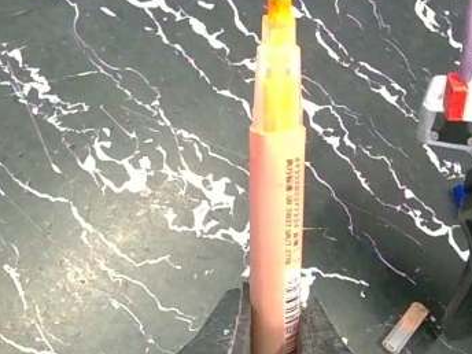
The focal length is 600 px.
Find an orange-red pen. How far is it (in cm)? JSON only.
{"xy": [277, 211], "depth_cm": 11.3}
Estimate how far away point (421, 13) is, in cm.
49.1
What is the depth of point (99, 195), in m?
0.360
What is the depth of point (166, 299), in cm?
36.0
